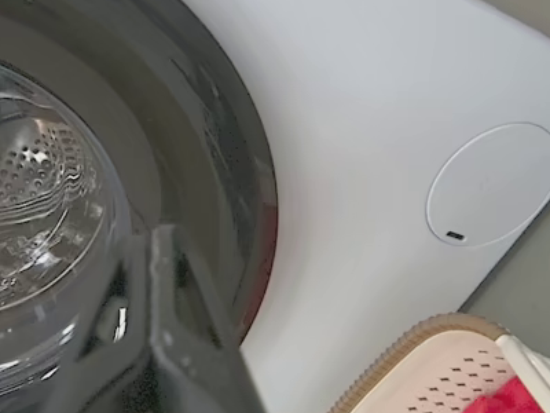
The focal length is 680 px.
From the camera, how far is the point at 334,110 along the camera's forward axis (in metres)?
0.49

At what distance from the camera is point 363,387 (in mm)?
495

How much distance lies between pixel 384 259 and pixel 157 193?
0.21 m

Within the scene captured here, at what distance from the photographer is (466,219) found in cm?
59.0

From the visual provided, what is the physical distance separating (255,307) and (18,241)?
19.1cm

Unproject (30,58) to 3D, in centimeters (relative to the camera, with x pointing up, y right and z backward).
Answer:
(9.0, -14.8, -39.3)

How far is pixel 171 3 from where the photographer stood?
15.43 inches

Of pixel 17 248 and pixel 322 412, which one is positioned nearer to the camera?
pixel 17 248

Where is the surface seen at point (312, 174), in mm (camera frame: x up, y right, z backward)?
(24, 27, -515)

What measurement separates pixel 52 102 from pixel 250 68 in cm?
13.3

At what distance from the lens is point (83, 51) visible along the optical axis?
1.297 ft

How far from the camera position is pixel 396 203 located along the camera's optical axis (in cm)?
55.6

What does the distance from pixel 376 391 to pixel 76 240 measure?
0.803 ft

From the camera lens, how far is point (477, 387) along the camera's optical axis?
1.637ft

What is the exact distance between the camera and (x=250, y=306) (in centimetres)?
52.2

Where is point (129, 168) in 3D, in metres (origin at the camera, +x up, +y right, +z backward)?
(0.025, -0.097, -0.449)

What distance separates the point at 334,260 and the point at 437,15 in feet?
0.66

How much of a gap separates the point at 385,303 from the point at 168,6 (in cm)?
33.4

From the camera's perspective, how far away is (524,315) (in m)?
0.61

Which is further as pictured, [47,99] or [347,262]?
[347,262]

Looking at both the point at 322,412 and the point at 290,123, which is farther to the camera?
the point at 322,412
